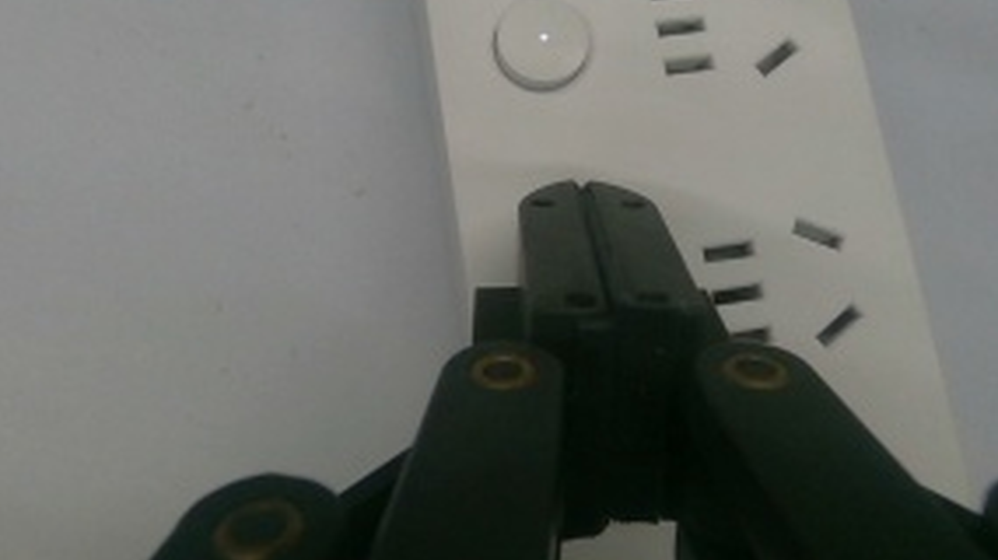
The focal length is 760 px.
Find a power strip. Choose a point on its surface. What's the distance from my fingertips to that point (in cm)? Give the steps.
Where the fingertips would meet: at (556, 243), depth ≈ 11.2 cm
Power strip: at (649, 61), depth ≈ 12.1 cm
Forward = object depth − fingertip depth = 12.1 − 11.2 = 0.9 cm
Right of the fingertips ≈ 1.6 cm
Down from the fingertips ≈ -2.9 cm
Total distance = √(forward² + right² + down²) = √(0.9² + 1.6² + (-2.9)²) = 3.4 cm
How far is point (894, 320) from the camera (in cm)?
11.5
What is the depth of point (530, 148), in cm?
11.7
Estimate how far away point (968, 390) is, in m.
0.145
